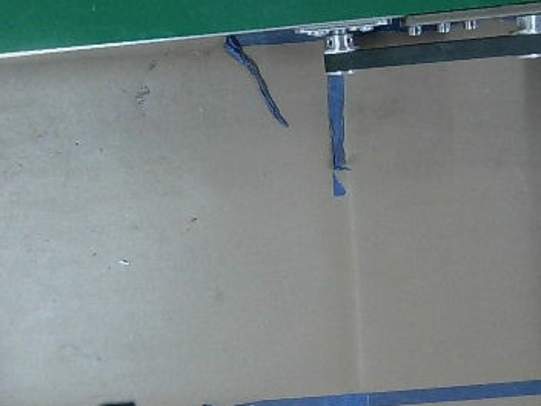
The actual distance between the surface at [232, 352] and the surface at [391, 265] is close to 4.6 inches.
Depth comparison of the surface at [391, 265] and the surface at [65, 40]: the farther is the surface at [391, 265].
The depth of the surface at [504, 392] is 18.6 inches.
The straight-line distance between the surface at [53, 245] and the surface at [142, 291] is 2.5 inches.
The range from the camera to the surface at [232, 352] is 18.7 inches.
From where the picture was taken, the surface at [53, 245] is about 18.2 inches away.
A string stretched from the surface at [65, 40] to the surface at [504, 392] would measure 13.7 inches.
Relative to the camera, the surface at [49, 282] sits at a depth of 18.4 inches.
